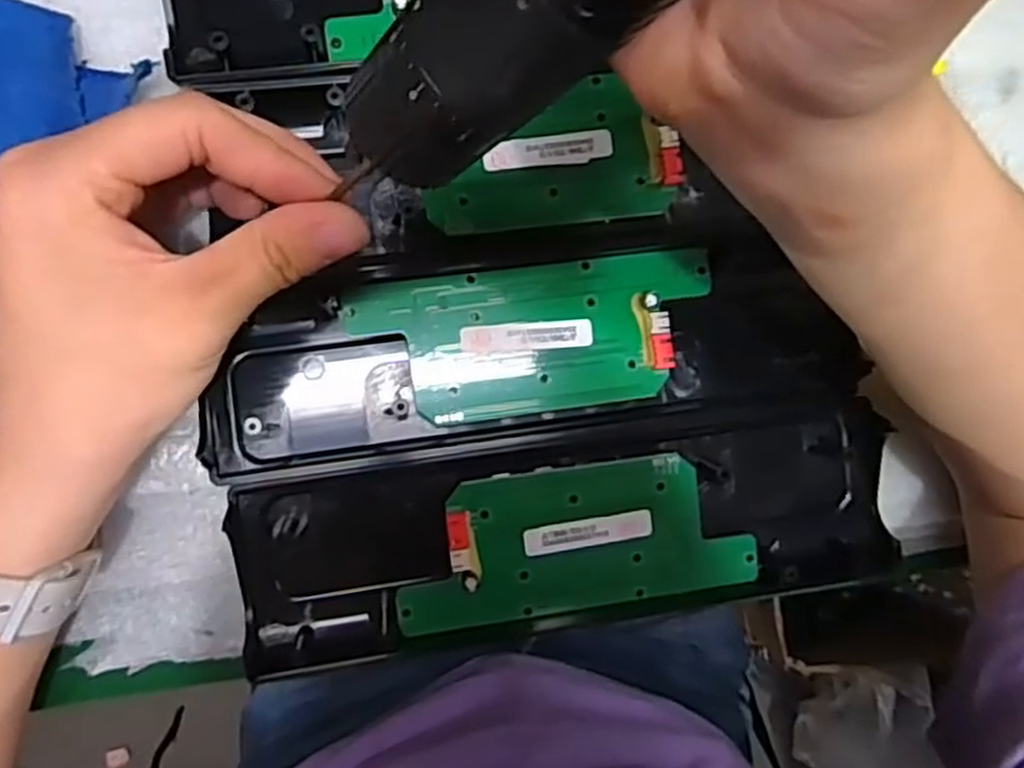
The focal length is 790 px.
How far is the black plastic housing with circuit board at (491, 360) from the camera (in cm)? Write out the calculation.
Endpoints: (202, 403), (844, 326)
Actual size: about 24.3 cm
Apparent size = sqrt((844 - 202)^2 + (403 - 326)^2) = 647 px
Distance from the camera = focal length * actual size / apparent size = 790 * 24.3 / 647 = 29.7 cm
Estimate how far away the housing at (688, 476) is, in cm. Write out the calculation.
Endpoints: (238, 581), (879, 475)
Actual size: about 24.6 cm
Apparent size = sqrt((879 - 238)^2 + (581 - 475)^2) = 650 px
Distance from the camera = focal length * actual size / apparent size = 790 * 24.6 / 650 = 29.9 cm
